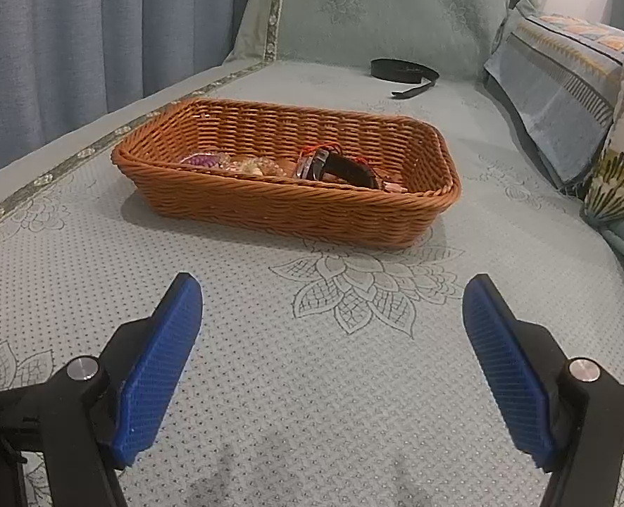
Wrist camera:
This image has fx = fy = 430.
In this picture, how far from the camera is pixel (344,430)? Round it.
Around 0.22 metres.

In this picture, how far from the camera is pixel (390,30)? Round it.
Around 1.08 metres.

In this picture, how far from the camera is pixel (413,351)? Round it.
Around 0.27 metres.

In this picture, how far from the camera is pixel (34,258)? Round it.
Around 0.31 metres.

